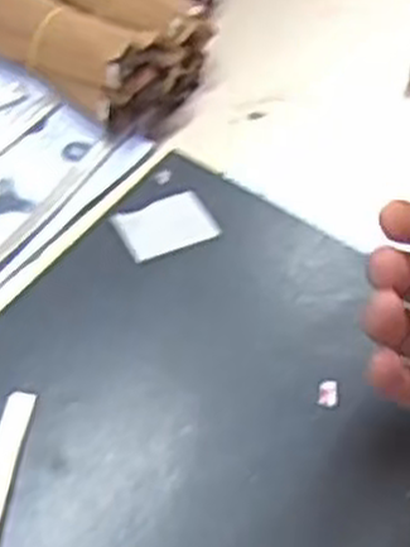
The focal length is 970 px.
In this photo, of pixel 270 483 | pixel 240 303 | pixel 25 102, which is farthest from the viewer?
pixel 25 102

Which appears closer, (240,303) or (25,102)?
(240,303)

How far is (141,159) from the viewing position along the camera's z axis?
53.1 centimetres

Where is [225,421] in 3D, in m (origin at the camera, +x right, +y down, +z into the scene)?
(0.008, 0.062, 0.411)

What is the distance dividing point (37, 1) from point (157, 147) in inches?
4.52

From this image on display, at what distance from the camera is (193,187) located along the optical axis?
0.485 meters

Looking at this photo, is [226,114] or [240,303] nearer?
[240,303]

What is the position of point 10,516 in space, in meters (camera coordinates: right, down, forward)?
(-0.077, 0.096, 0.379)

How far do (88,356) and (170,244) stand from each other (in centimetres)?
7.2

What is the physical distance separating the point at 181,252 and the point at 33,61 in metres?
0.166

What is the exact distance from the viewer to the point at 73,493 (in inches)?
15.19

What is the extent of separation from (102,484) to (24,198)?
0.598ft

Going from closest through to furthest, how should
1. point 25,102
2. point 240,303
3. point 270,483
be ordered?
point 270,483 < point 240,303 < point 25,102

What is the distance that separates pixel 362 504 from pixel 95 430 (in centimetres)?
11.2

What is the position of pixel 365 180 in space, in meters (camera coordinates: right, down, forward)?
(0.097, -0.057, 0.593)

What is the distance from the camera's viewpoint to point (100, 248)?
0.463 m

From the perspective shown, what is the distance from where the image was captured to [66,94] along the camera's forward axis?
21.15 inches

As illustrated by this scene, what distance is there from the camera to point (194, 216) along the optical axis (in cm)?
47.3

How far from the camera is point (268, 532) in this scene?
14.87 inches

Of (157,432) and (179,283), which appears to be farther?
(179,283)

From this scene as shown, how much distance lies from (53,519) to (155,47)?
0.259 m

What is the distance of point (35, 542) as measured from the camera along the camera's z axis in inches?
14.72

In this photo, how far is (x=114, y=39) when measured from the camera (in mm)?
522
